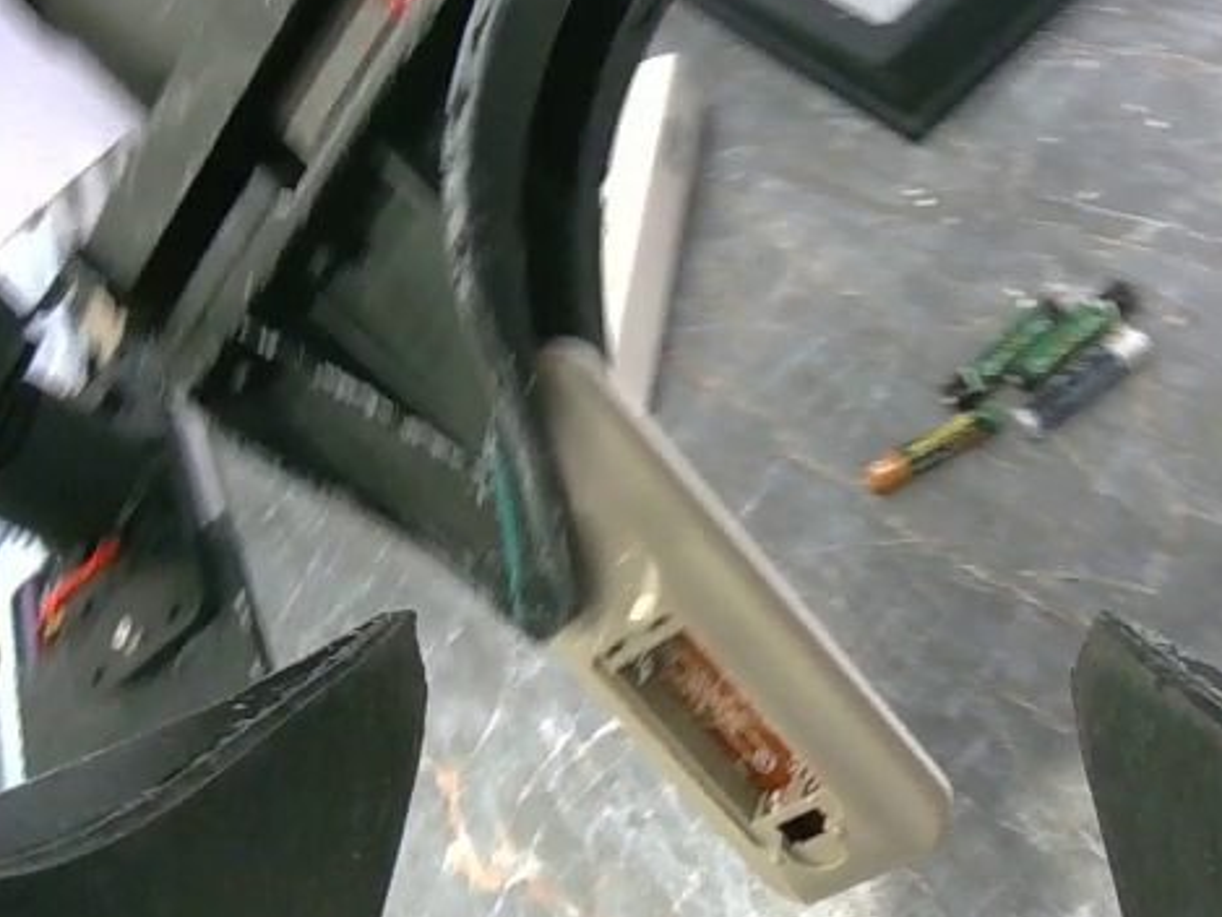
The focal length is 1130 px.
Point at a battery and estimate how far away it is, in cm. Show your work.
Location: (975, 423)
Edges: (865, 484), (1001, 412)
Apparent size = √((1001 - 865)² + (484 - 412)²) = 154 px
Physical size ≈ 4.5 cm
Distance = focal length · physical size / apparent size = 1130 · 4.5 / 154 = 33.0 cm
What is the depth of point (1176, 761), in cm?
11.2
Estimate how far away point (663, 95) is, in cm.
43.1
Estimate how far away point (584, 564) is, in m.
0.217
